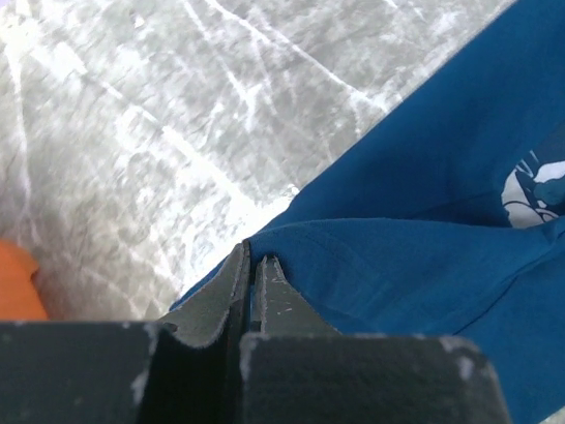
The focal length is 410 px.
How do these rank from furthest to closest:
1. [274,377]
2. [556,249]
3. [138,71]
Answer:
[138,71], [556,249], [274,377]

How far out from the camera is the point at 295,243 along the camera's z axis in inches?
6.18

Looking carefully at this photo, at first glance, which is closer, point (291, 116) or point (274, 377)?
point (274, 377)

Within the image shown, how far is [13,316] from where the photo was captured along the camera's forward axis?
0.27 metres

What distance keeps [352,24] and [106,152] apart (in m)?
0.21

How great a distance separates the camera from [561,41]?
25.9 cm

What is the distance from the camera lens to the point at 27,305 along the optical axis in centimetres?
28.6

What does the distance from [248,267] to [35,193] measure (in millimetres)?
278

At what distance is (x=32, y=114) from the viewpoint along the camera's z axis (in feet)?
1.04

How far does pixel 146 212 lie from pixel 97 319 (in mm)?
96

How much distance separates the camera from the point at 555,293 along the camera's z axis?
10.41 inches

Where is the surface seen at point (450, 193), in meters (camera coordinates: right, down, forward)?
(0.113, -0.012, 0.273)

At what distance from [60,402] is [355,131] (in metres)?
0.28

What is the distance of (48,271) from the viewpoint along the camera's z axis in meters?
0.32

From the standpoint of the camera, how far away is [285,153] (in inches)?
11.62

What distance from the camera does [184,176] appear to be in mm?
305

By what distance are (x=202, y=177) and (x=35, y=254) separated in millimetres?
155

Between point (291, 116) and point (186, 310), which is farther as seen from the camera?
point (291, 116)

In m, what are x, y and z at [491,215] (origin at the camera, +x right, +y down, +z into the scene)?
(0.140, 0.002, 0.273)

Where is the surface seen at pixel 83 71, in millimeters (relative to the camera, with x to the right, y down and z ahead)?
(-156, -110, 310)

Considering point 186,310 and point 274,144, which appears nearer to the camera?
point 186,310

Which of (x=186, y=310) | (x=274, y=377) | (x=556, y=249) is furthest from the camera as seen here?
(x=556, y=249)

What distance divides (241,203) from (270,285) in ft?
0.66
